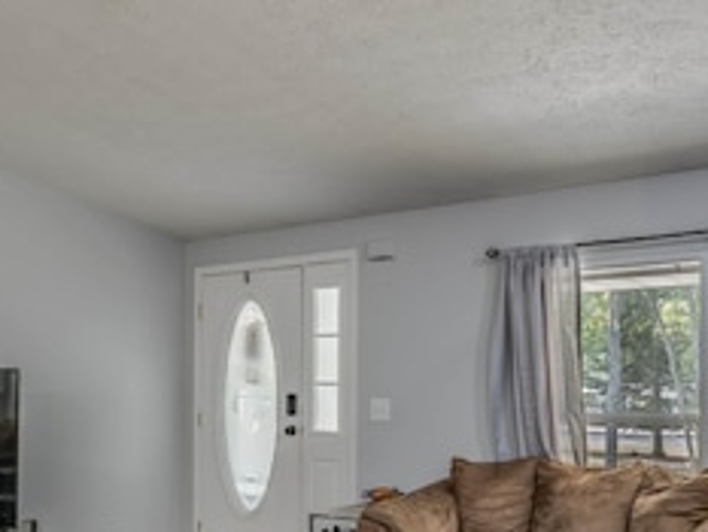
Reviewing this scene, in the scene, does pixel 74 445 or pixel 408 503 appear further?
pixel 74 445

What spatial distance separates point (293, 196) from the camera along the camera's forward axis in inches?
191

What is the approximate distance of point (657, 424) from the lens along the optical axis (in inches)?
156

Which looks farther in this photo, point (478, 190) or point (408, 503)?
point (478, 190)

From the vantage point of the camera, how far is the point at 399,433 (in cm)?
474

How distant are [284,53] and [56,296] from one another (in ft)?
8.34

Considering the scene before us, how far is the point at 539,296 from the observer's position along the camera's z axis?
420 centimetres

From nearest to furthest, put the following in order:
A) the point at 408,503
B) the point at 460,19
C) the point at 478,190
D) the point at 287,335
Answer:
the point at 460,19 < the point at 408,503 < the point at 478,190 < the point at 287,335

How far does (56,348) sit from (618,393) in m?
3.31

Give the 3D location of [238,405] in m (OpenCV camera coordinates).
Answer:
(-0.79, 0.99, 5.54)

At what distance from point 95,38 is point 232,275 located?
8.15ft

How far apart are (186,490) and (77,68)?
3162mm

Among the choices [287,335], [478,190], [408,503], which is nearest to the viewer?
[408,503]

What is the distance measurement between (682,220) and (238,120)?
7.08 feet

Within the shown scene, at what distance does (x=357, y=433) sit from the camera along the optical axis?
4916 mm

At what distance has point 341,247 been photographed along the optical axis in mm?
5154

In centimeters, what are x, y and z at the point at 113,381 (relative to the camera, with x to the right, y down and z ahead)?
(-156, 79, 533)

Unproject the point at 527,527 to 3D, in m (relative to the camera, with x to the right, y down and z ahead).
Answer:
(0.85, 1.28, 3.75)

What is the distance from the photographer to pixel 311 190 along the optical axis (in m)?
4.73

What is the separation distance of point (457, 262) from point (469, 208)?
1.02ft

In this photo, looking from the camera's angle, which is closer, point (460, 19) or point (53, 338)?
point (460, 19)

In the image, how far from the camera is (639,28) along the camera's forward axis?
2853 millimetres

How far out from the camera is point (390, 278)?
16.2 feet
